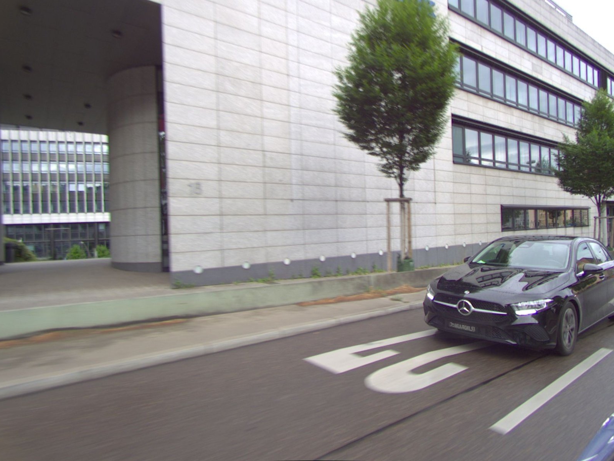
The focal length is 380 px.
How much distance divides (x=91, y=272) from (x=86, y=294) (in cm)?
504

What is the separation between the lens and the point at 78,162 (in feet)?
248

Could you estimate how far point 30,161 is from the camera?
239 feet

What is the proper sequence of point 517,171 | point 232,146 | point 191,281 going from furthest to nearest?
point 517,171 → point 232,146 → point 191,281

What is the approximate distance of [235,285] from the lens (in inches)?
431

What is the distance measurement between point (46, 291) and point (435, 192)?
14976 millimetres

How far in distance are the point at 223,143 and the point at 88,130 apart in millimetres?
16109

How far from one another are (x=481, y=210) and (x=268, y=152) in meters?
12.8

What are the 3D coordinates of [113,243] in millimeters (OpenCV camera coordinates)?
(-7727, 491, 15504)

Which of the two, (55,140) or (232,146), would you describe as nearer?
(232,146)

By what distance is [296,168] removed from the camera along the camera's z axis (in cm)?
1297

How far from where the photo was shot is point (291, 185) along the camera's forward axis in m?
12.8

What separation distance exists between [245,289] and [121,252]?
7.31 meters

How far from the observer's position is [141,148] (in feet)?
47.3

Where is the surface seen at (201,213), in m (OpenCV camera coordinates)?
(-3.03, -0.48, 11.07)

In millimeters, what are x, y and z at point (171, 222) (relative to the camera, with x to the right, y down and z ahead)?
(-3703, -211, 10579)

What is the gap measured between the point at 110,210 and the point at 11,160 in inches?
2914

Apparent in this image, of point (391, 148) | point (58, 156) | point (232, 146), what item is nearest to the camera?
point (391, 148)

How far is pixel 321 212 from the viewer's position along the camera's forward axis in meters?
13.6

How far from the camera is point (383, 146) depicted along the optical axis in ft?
33.4

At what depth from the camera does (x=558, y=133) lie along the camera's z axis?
2526 cm

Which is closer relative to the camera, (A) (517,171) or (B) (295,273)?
(B) (295,273)

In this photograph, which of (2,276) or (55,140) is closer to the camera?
(2,276)
